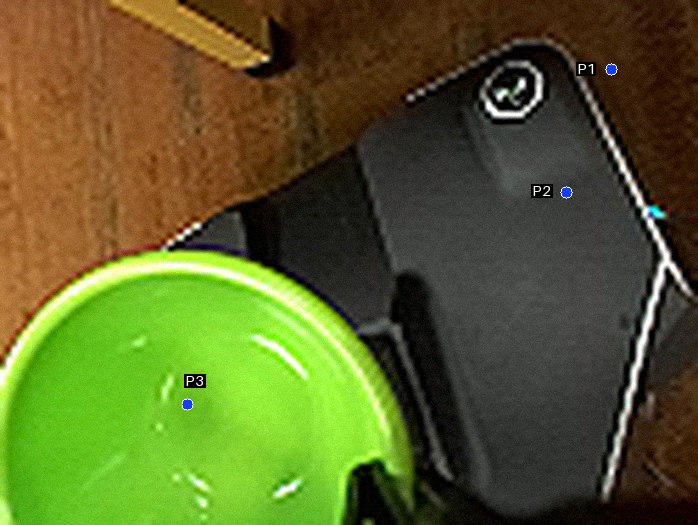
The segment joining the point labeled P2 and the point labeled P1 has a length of 34.9 centimetres.
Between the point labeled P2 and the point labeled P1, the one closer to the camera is the point labeled P2.
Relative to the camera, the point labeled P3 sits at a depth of 16.5 centimetres.
